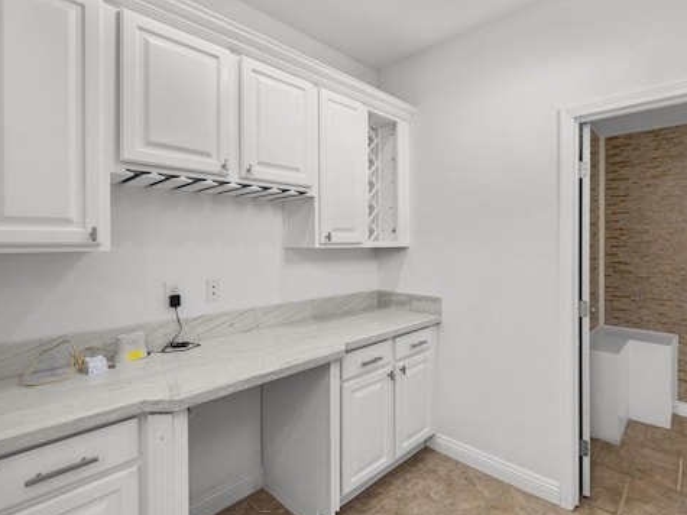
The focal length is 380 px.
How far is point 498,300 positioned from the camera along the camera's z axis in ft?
7.47

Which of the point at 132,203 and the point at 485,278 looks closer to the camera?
the point at 132,203

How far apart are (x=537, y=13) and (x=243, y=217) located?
6.75 feet

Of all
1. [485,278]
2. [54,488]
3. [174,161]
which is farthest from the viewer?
[485,278]

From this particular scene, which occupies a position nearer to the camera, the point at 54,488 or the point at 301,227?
the point at 54,488

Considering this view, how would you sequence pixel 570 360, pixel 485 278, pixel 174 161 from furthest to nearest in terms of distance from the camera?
pixel 485 278 > pixel 570 360 > pixel 174 161

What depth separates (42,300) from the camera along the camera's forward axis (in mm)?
1674

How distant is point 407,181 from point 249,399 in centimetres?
174

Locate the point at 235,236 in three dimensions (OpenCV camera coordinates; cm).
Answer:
(-59, -12, 221)

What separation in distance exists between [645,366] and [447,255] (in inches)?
73.9

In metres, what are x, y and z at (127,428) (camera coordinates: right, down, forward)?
(-0.68, 0.55, 1.35)

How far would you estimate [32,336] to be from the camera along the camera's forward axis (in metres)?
1.65

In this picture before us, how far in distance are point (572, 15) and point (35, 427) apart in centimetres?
283

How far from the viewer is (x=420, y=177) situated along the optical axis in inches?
106

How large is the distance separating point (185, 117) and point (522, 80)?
6.02ft

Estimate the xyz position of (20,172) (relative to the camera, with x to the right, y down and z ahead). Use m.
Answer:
(-1.04, -0.28, 1.36)

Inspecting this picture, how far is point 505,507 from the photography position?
2057mm

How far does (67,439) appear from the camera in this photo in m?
1.26

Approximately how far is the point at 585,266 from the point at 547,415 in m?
0.87

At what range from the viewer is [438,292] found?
2.61 metres

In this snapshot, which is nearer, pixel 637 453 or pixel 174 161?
pixel 174 161

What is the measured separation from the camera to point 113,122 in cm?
154

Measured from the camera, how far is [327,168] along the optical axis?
2258 mm
